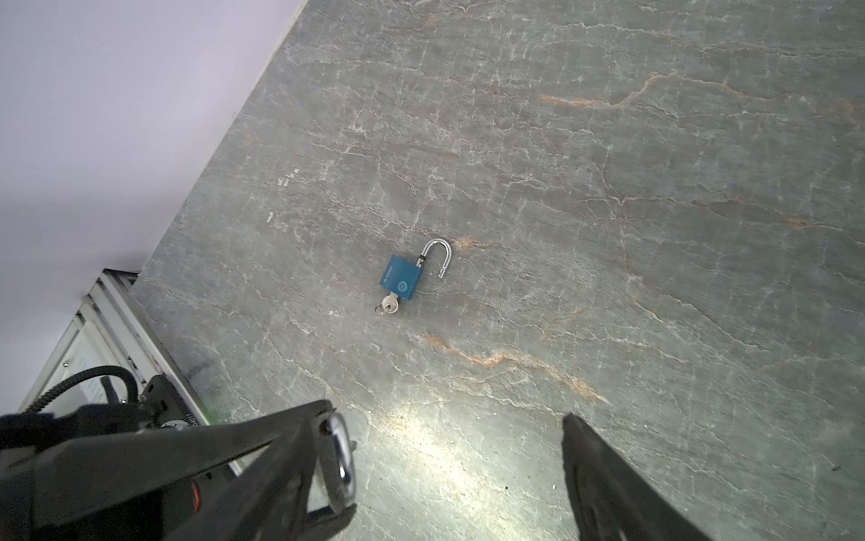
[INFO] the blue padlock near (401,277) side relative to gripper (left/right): left
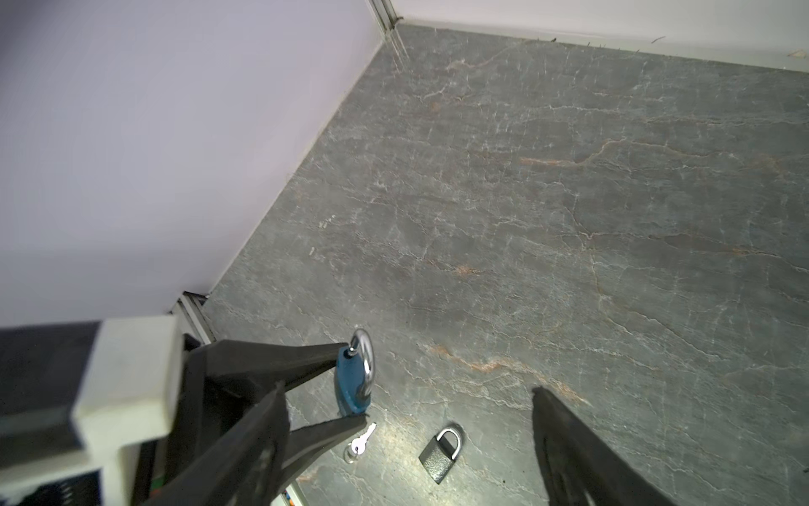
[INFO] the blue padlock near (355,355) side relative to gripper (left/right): left
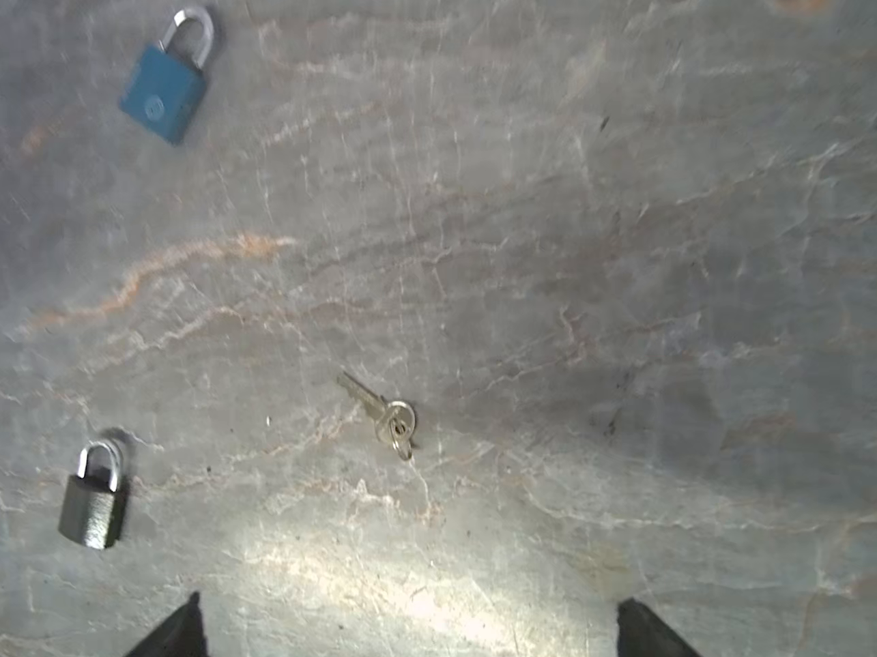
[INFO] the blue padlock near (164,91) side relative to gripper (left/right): left
